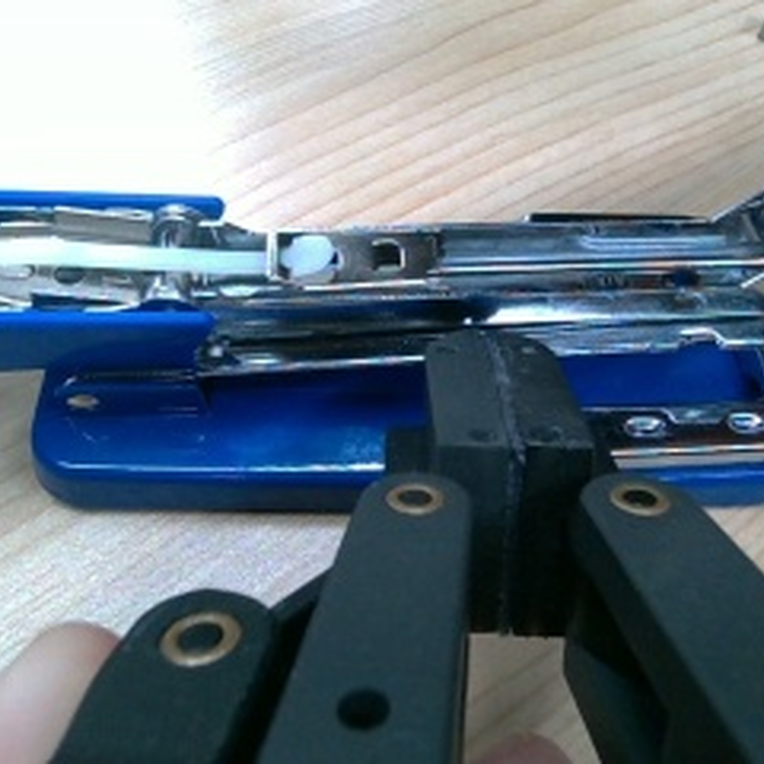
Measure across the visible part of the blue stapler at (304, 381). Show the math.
Physical span ≈ 4.3 cm
Edges: (304, 508), (305, 231)
Span in the image = sqrt((305 - 304)^2 + (508 - 231)^2) = 277 px
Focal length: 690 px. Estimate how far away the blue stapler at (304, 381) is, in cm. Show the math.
Depth = focal length * physical span / span in the image = 690 * 4.3 / 277 = 10.7 cm
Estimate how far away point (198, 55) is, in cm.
18.3
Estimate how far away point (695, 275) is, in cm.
11.3
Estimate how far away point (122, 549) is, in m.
0.108
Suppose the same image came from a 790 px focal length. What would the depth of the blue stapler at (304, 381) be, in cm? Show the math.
Depth = focal length * physical span / span in the image = 790 * 4.3 / 277 = 12.3 cm
